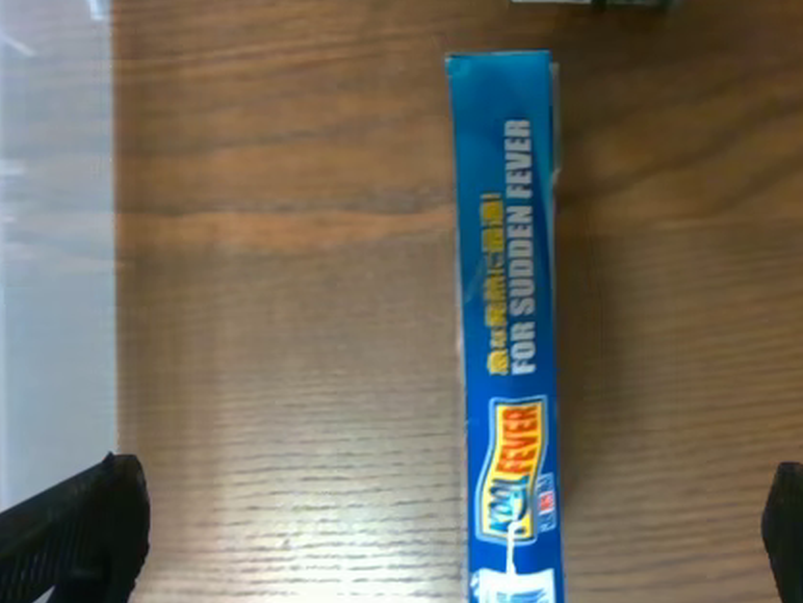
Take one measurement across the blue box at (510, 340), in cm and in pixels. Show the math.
True size ≈ 2.1 cm
Edge pixels: (463, 342), (553, 340)
Apparent size = √((553 − 463)² + (342 − 340)²) = 90 px
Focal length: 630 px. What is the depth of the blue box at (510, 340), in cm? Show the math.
Depth = focal length × true size ÷ apparent size = 630 × 2.1 ÷ 90 = 14.7 cm
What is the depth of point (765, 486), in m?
0.241
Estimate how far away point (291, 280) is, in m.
0.257
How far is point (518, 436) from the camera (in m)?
0.145
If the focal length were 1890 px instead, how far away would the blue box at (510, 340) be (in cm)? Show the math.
Depth = focal length × true size ÷ apparent size = 1890 × 2.1 ÷ 90 = 44.1 cm
